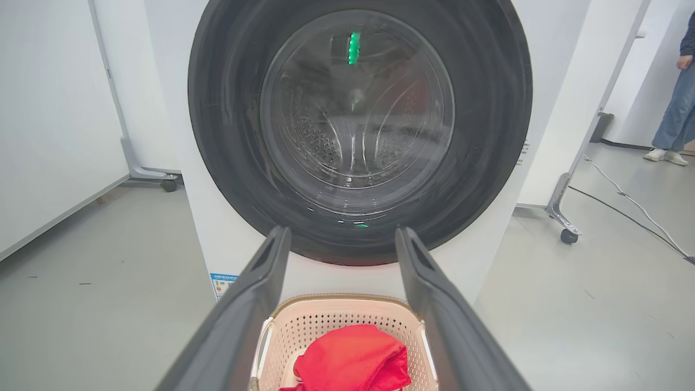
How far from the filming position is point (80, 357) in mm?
493

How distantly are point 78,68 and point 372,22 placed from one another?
100.6cm

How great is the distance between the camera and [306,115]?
41.9 cm

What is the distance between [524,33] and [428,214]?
0.257 m

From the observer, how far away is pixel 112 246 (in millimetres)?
783

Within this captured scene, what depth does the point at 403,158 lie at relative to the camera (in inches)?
17.30

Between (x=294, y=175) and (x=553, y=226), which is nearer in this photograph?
(x=294, y=175)

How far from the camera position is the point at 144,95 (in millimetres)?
913

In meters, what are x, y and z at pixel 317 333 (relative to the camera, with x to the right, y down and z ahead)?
(-0.062, 0.243, 0.525)

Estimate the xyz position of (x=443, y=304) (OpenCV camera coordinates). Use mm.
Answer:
(24, 24, 67)

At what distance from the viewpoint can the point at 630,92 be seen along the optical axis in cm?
221.1

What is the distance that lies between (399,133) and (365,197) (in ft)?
0.399

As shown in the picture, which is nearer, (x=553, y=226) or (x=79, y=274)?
(x=79, y=274)

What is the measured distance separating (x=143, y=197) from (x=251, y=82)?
99.2 centimetres

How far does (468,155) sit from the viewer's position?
37.9 cm

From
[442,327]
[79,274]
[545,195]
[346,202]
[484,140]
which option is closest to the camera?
[442,327]

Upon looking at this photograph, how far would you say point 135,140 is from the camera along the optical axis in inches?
39.29

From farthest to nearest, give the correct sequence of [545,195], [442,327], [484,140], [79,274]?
[545,195] > [79,274] > [484,140] > [442,327]

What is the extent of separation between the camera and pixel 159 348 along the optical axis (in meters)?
0.528

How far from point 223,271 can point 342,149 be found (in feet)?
1.112

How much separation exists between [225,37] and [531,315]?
87.1cm

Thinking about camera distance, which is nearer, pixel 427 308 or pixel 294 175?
pixel 427 308

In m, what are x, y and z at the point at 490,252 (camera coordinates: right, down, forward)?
(0.262, 0.077, 0.491)
